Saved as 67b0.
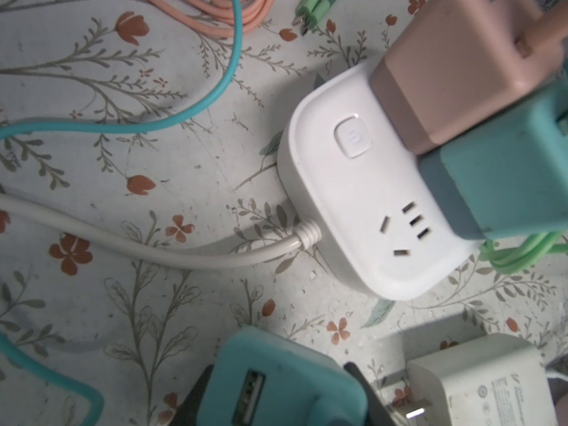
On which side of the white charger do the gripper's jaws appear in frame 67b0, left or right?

left

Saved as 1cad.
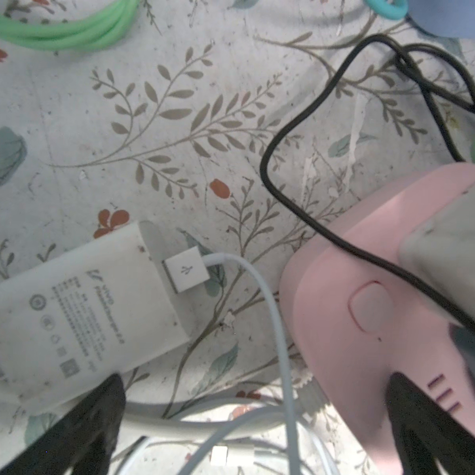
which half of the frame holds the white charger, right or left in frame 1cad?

left

